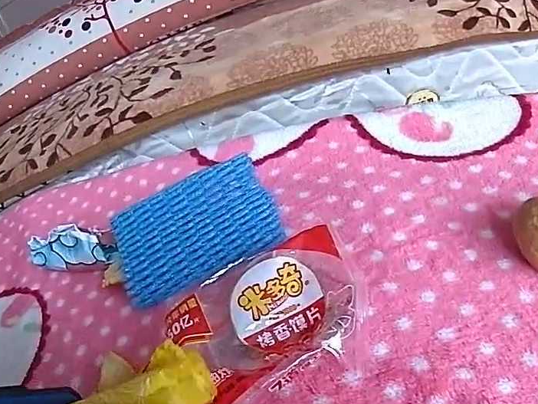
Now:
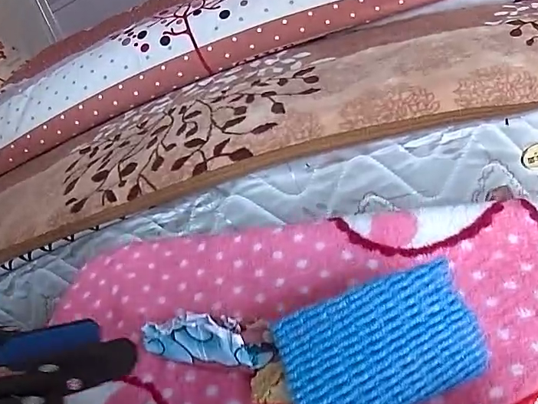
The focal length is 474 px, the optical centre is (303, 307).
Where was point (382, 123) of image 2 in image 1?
[264, 79]
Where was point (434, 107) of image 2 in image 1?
[312, 62]
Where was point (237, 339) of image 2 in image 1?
[93, 238]
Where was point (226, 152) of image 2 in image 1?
[129, 117]
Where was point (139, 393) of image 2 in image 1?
[28, 299]
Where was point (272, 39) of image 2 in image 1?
[181, 17]
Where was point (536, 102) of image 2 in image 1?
[413, 50]
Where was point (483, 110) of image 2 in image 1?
[361, 60]
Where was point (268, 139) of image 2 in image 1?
[165, 102]
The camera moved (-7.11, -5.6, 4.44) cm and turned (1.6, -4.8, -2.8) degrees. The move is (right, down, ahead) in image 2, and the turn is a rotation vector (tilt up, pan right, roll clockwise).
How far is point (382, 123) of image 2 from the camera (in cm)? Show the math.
In image 1: (264, 79)
Lens distortion: too large to triangulate
Depth by eye ≈ 46.2 cm
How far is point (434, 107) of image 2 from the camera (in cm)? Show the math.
In image 1: (312, 62)
Lens distortion: too large to triangulate
Depth by eye ≈ 45.4 cm
